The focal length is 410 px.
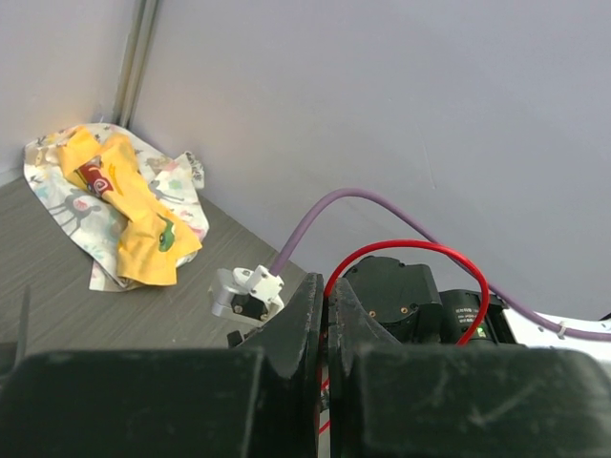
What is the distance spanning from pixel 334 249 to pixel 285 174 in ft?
0.599

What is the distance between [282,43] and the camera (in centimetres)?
69.3

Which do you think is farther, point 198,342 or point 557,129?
point 198,342

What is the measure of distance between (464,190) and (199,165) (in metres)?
0.537

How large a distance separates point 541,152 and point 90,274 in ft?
2.377

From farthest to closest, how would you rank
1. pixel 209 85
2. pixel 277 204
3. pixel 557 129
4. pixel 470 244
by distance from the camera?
pixel 277 204, pixel 209 85, pixel 470 244, pixel 557 129

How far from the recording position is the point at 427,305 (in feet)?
0.925

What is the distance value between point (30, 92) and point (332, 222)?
0.550 m

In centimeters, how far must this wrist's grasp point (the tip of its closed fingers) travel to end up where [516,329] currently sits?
27.6

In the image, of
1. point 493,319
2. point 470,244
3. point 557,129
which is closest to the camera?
point 493,319

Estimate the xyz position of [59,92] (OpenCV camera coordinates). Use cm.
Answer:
(-41.6, -23.3, 72.1)

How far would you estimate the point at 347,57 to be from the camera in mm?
661

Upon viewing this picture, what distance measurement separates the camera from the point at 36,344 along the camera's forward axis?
564 millimetres

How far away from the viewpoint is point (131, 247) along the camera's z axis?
0.667m

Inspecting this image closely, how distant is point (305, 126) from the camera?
0.751 meters

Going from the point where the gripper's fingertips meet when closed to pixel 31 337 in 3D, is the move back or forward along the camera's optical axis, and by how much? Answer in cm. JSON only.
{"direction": "forward", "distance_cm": 41.6}

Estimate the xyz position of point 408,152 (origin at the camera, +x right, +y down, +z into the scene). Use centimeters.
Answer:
(17.6, -13.1, 69.4)

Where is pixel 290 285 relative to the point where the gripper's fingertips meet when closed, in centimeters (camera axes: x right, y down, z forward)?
(-3.5, 9.6, 68.7)

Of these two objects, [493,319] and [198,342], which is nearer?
[493,319]

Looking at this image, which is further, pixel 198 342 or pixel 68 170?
pixel 68 170

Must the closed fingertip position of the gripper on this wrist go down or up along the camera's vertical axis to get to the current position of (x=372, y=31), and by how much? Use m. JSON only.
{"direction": "up", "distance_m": 0.321}

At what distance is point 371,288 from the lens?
29.0 cm

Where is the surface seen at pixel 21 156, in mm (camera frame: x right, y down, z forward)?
(-489, -124, 736)

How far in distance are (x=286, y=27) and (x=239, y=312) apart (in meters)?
0.549

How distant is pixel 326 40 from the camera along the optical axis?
0.661 meters

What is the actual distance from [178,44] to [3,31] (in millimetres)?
275

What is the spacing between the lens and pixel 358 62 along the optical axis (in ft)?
2.156
